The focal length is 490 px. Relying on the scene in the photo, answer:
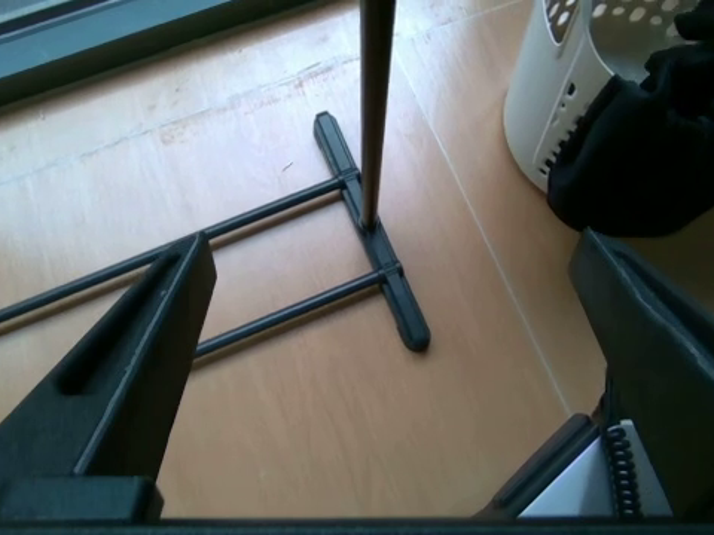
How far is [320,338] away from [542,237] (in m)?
0.38

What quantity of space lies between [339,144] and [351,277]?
8.44 inches

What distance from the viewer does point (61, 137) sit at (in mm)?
812

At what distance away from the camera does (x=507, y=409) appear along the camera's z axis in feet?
2.32

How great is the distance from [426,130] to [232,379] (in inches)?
20.24

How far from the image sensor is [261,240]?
2.548 ft

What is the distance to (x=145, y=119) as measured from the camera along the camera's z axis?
81.6cm

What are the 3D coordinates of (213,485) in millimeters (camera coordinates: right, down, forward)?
(-205, 313, 693)

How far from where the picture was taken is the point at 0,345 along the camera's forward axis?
0.73 m

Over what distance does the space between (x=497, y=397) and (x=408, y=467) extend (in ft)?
0.54

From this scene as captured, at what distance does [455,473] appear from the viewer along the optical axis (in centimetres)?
68.6

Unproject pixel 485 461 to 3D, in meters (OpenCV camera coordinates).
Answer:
(0.185, 0.278, 0.689)

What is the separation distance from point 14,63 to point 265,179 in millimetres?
462

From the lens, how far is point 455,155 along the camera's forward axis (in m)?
0.81

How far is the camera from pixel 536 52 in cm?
58.7

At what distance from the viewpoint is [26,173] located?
797 mm

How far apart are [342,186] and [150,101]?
0.37 m

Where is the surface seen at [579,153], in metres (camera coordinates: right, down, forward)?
(0.257, -0.132, 0.556)
